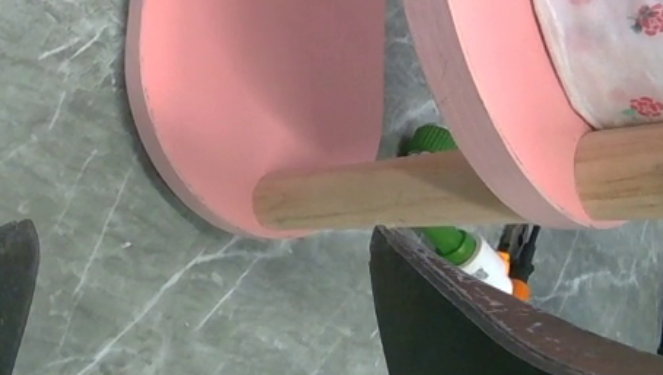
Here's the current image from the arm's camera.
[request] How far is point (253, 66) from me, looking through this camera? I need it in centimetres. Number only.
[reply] 33.9
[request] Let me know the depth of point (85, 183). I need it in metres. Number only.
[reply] 0.293
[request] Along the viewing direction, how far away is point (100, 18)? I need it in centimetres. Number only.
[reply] 30.5
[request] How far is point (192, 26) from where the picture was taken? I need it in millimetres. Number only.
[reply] 311
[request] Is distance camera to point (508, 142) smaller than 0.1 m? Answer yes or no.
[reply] No
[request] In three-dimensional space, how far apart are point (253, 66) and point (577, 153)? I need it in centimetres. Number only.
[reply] 18.0
